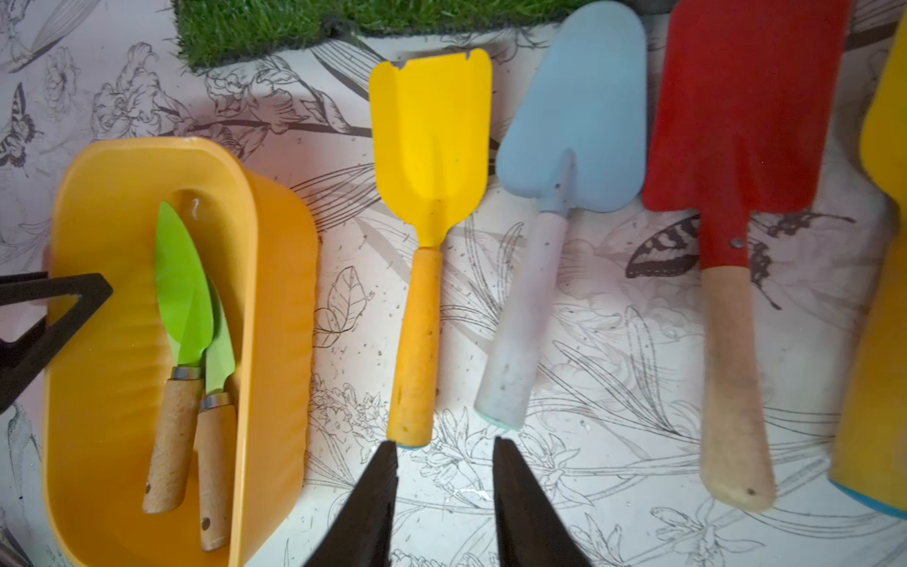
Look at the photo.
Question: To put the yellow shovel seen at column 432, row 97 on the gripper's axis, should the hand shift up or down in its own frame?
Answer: up

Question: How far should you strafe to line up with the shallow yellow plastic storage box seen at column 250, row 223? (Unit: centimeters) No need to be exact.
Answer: 10 left

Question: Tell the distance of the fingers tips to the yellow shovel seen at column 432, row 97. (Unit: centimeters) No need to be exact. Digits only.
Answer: 17

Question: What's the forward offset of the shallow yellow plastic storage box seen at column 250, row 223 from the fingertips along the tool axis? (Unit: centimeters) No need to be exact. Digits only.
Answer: 9

